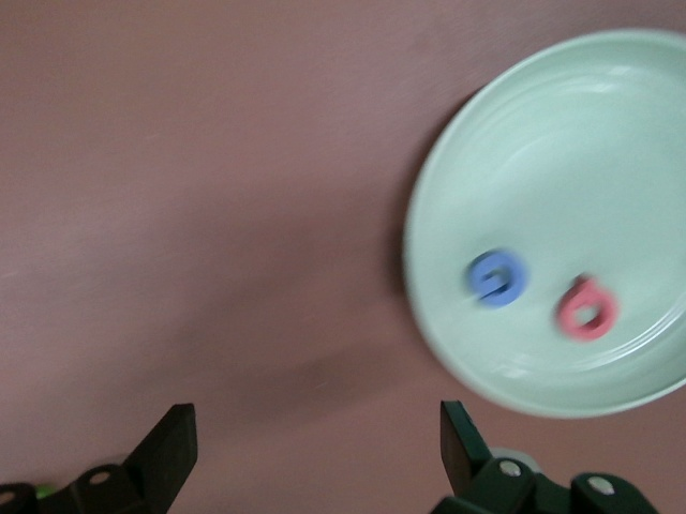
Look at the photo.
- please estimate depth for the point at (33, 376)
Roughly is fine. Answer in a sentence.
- The camera is separated from the point at (33, 376) by 25 cm.
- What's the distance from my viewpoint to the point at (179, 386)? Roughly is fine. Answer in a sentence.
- Measured from the camera, the point at (179, 386) is 26 cm away.
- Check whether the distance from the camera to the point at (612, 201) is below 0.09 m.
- no
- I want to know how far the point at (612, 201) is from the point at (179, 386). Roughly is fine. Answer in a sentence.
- The distance separating the point at (612, 201) and the point at (179, 386) is roughly 28 cm.
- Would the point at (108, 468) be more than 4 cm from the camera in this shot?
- yes
